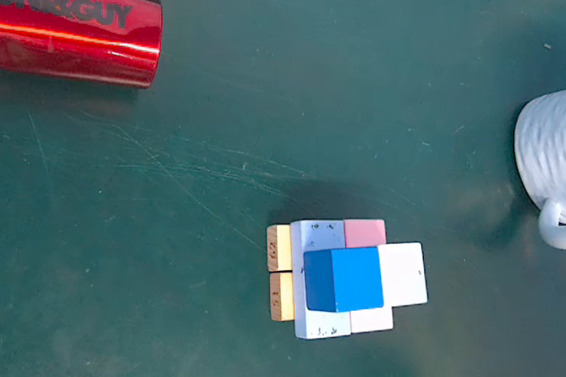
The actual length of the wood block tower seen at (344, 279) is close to 0.09 metres.
